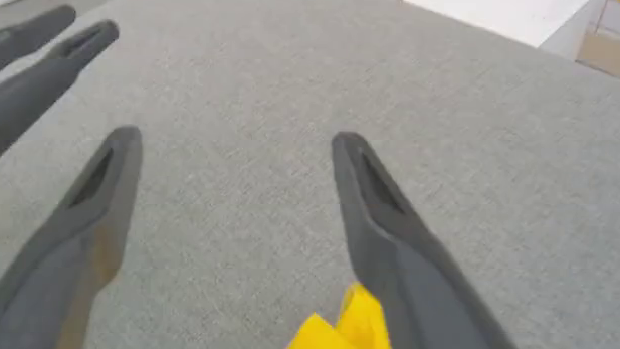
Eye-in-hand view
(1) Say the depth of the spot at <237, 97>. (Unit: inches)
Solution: I'd estimate 14.2 inches.
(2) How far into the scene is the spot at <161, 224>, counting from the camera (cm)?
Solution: The depth is 29.2 centimetres.
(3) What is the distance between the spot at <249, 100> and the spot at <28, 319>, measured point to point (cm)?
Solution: Just about 30.3 centimetres.
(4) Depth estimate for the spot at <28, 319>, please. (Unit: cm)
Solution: Roughly 6.2 centimetres.
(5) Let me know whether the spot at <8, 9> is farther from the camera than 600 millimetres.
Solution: yes
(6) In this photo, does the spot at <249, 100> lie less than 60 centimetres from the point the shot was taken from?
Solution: yes
